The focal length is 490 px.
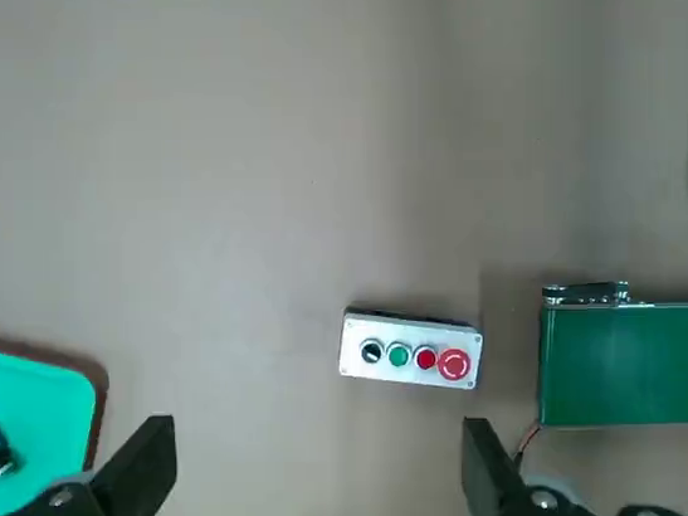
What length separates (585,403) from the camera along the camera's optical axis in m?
0.604

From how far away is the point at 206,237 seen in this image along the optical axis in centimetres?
64.2

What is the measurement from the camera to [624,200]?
2.120 feet

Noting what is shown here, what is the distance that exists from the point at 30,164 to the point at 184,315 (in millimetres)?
275

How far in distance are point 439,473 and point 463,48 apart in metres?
0.575

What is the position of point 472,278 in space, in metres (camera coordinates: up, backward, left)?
(-0.028, -0.653, -0.172)

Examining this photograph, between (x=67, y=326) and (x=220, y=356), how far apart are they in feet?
0.682

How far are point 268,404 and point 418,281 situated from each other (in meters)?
0.264

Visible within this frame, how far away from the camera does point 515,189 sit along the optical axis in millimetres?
643

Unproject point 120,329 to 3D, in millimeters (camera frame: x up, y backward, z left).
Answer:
(-95, -651, 299)

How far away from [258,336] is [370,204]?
23.1 cm

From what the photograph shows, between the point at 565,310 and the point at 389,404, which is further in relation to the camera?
the point at 389,404

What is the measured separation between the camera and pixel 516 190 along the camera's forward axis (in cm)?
64.3

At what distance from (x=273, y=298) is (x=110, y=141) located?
0.955 ft

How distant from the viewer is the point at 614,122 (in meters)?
0.636

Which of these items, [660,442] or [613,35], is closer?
[613,35]

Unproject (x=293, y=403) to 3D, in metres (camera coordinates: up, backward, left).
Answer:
(-0.199, -0.665, 0.069)

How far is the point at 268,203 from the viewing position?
0.639 meters

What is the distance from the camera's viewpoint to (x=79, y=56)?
0.617 m

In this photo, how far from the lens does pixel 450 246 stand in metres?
0.648

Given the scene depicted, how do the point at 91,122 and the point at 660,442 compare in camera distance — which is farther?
the point at 660,442
